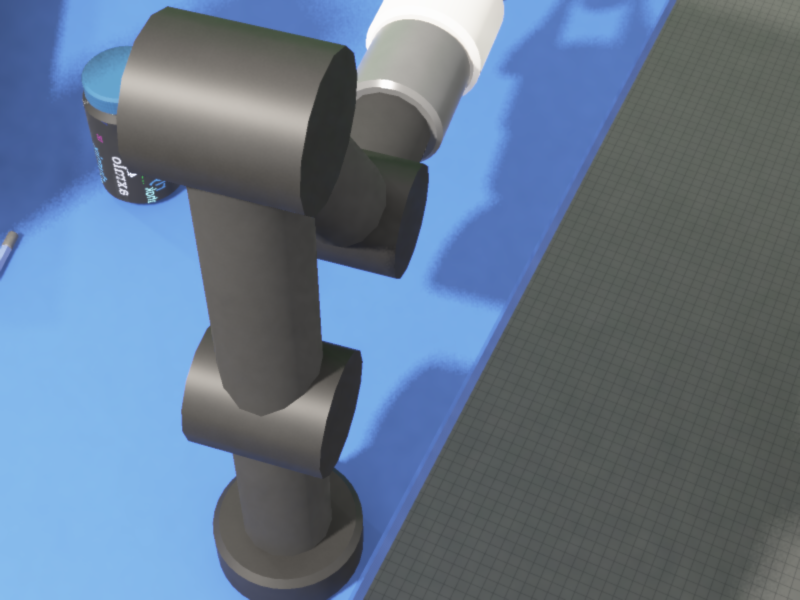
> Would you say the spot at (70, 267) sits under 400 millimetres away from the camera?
No.
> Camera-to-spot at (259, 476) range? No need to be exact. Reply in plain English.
Maybe 681 millimetres.
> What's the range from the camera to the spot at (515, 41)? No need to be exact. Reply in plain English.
1074 millimetres from the camera.
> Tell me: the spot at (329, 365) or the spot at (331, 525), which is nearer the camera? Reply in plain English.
Going with the spot at (329, 365).
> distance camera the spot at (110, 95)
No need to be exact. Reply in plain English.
It's about 877 millimetres away.
